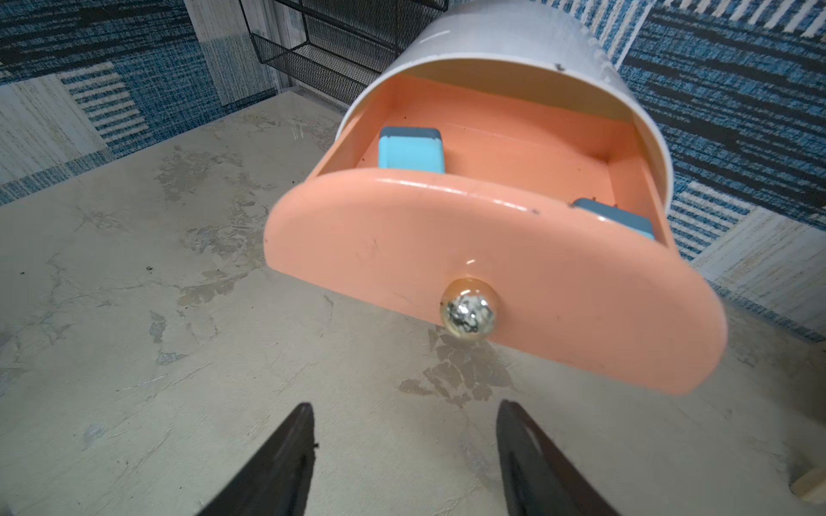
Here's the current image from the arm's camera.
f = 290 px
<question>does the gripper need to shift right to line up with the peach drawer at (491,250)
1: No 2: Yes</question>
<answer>2</answer>
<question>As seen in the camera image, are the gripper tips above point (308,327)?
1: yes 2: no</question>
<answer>2</answer>
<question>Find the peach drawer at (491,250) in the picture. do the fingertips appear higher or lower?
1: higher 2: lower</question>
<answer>2</answer>
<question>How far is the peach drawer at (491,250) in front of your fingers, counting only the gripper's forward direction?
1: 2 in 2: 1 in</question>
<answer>2</answer>
